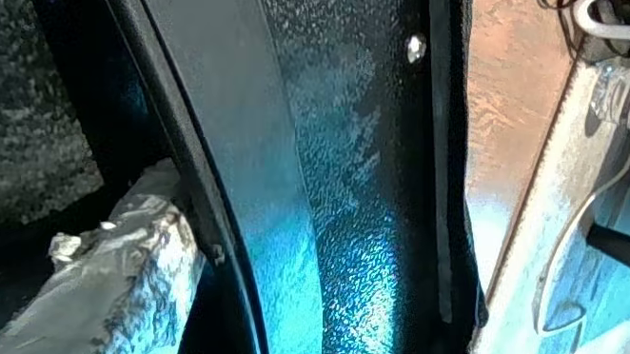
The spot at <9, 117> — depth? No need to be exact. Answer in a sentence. From where the picture was taken, the spot at <9, 117> is about 198 mm away.
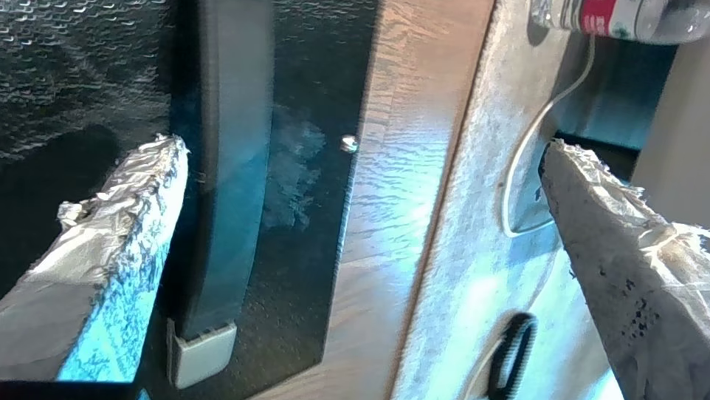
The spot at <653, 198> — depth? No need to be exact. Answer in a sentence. From where the picture was taken, the spot at <653, 198> is about 651 mm away.
